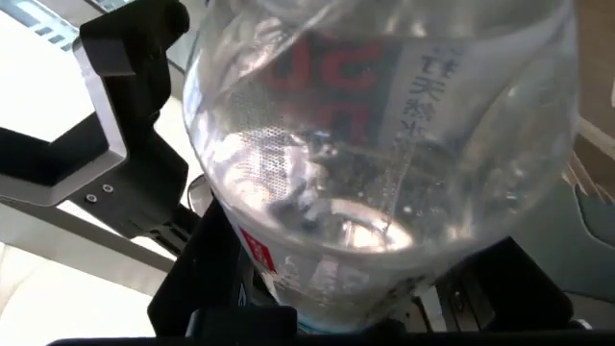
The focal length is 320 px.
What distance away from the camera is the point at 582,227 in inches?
41.40

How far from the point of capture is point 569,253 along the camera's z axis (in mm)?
1040

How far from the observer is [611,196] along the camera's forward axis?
0.94 m

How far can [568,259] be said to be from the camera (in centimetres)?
103.2
